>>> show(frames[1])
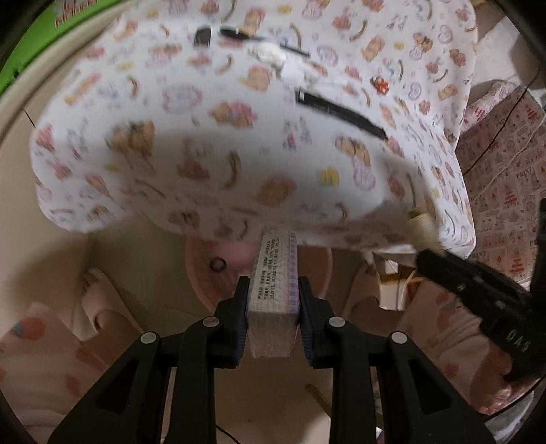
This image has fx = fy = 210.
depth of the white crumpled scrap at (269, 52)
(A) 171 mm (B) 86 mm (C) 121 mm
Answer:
A
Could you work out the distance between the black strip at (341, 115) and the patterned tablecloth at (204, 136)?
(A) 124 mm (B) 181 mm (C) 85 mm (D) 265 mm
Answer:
A
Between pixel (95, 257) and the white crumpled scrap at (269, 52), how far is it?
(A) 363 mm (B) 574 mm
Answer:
B
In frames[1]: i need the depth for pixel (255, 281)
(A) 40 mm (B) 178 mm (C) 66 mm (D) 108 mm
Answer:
D
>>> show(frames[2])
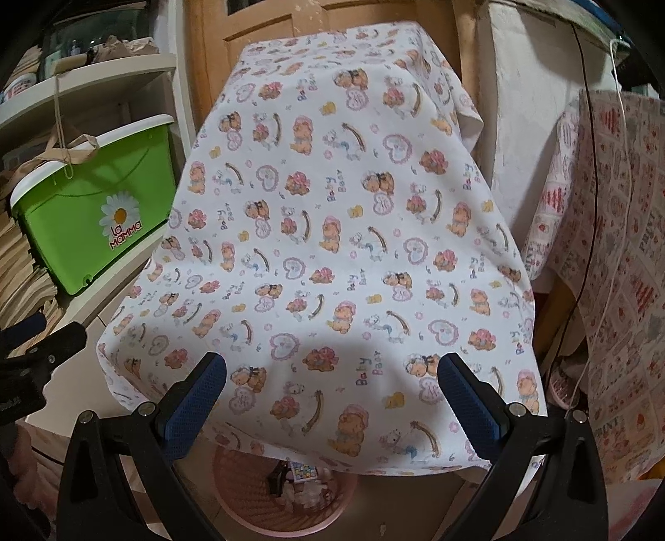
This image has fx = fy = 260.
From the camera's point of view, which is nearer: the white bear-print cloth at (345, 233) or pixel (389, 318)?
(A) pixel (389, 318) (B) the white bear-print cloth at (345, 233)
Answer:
A
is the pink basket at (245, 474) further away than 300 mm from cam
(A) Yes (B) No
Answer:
A
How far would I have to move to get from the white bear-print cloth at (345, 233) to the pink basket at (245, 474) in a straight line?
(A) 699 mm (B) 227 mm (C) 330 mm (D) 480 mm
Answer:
D
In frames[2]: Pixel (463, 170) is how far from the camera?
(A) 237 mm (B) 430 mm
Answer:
A
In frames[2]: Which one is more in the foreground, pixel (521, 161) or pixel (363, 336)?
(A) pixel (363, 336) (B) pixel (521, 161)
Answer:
A
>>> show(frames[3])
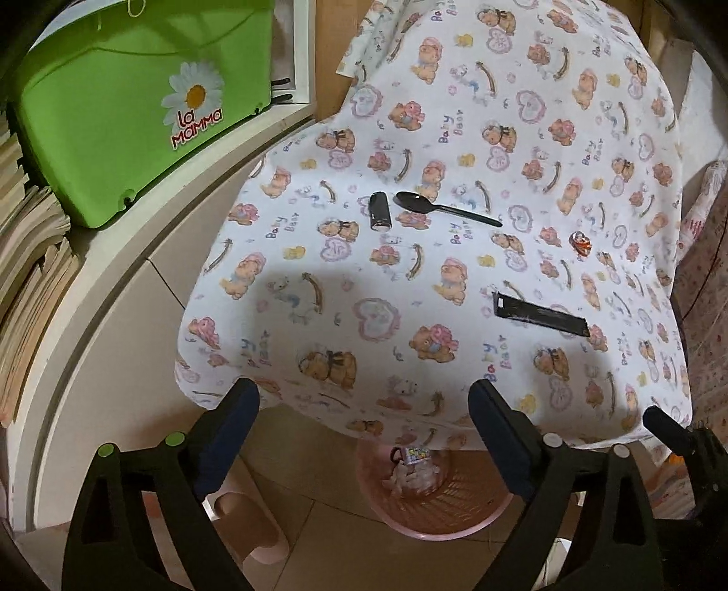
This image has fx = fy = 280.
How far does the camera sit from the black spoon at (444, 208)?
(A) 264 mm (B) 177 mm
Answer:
A
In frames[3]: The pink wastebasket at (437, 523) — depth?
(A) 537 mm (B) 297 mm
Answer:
B
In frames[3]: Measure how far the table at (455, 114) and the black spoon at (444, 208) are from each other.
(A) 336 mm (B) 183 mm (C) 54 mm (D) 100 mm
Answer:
D
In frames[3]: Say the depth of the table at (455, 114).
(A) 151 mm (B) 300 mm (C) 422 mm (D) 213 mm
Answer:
D
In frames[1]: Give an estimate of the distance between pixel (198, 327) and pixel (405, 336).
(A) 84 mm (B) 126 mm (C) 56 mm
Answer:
A
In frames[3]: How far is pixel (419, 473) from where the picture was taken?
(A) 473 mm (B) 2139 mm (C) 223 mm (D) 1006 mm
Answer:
A
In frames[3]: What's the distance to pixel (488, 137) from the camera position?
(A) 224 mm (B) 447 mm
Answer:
A
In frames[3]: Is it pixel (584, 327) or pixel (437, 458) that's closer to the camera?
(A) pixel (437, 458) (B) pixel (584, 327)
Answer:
B
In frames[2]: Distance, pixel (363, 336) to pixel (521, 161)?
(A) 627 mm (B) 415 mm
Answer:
B
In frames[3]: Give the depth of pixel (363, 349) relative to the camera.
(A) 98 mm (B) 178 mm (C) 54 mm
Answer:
B
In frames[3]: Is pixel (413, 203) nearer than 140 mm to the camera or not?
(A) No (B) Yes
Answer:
A
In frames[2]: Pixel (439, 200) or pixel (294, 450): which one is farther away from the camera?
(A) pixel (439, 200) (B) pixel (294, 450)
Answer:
A
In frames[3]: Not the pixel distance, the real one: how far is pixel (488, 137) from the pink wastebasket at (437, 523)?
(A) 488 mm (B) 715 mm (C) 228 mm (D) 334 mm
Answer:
A
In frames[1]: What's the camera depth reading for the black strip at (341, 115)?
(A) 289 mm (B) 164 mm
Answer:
B
